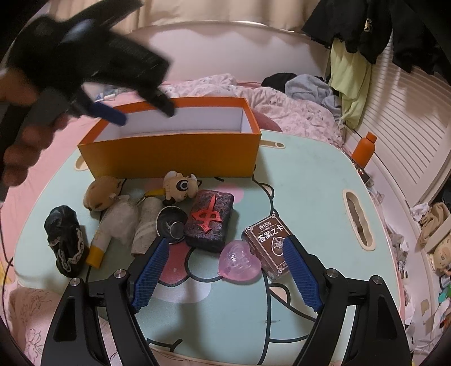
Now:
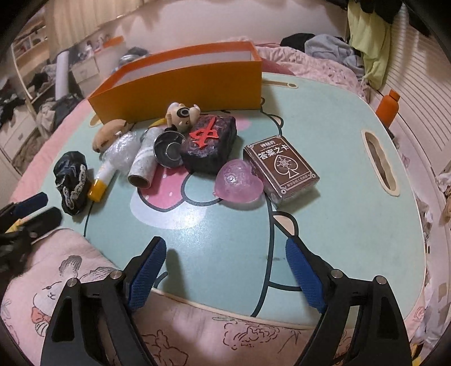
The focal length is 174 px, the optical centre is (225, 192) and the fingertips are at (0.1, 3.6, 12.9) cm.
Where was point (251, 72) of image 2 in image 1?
[248, 144]
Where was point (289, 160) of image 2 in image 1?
[283, 241]
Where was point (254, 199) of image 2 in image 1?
[254, 276]
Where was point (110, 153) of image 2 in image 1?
[108, 222]
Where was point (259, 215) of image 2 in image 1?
[257, 288]
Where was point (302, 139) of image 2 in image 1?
[291, 210]
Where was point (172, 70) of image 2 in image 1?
[170, 135]
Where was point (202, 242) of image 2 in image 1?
[208, 314]
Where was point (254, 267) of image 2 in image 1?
[256, 330]
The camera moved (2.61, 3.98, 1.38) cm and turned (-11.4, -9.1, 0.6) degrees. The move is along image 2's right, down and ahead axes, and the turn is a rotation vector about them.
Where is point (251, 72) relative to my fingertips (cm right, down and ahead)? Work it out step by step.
Match in image 1: (248, 144)
Lens distortion: too large to triangulate
Depth: about 15.3 cm
Right of the camera: about 2.7 cm
Down from the camera: about -12.9 cm
Offset = (right, down, depth) - fingertips = (2.7, -12.9, 15.3) - (0.1, 3.6, 12.9) = (2.6, -16.5, 2.4) cm
Between the fingers? no
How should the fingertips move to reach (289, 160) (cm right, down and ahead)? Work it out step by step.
Match in image 1: (283, 241)
Lens distortion: too large to triangulate
Depth: about 13.1 cm
Right of the camera: about 5.1 cm
Down from the camera: about -2.6 cm
Offset = (right, down, depth) - fingertips = (5.1, -2.6, 13.1) - (0.1, 3.6, 12.9) = (5.0, -6.2, 0.2) cm
Between the fingers? no
